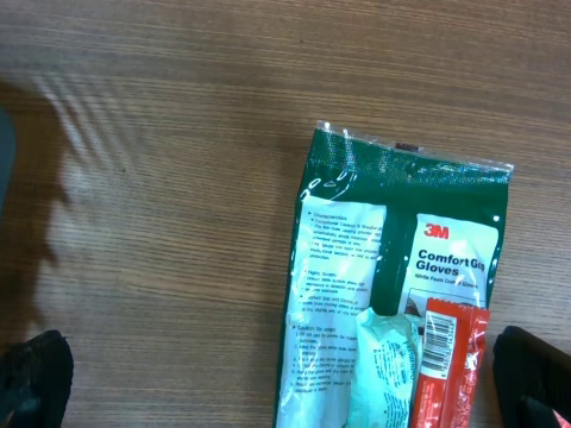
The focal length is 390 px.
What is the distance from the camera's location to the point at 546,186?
26.5 cm

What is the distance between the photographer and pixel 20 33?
0.239 metres

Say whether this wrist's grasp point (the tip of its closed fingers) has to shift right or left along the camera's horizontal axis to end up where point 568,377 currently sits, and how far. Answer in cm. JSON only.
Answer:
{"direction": "right", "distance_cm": 4.9}

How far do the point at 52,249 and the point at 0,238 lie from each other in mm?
31

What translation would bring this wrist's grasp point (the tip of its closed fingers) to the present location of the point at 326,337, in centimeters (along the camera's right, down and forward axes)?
(2.3, 3.8, 13.0)

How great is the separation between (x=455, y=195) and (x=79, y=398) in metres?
0.260

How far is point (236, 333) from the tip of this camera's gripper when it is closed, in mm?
153

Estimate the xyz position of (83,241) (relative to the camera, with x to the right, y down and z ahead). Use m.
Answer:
(-0.122, 0.017, 0.235)

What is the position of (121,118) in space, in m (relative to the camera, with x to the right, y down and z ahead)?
(-0.102, -0.060, 0.242)

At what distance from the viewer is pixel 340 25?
258 mm

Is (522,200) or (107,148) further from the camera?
(522,200)

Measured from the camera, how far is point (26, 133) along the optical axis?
0.236 meters

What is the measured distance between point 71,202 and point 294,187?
13.6cm

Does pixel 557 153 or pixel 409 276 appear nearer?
pixel 409 276

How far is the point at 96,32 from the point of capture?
0.798 feet

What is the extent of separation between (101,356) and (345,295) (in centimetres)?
15.0

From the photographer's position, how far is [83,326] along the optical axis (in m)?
0.232

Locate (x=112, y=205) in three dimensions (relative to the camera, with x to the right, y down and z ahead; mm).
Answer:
(-106, -5, 238)

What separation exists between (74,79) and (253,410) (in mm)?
234

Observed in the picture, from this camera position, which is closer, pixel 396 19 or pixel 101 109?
pixel 101 109

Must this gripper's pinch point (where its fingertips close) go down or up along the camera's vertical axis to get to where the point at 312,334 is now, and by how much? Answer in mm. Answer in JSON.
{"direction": "down", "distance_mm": 37}

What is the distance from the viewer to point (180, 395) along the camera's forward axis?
23.5 cm

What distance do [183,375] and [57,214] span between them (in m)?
0.124

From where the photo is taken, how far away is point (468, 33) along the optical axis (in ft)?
0.873

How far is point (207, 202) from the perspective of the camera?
243mm
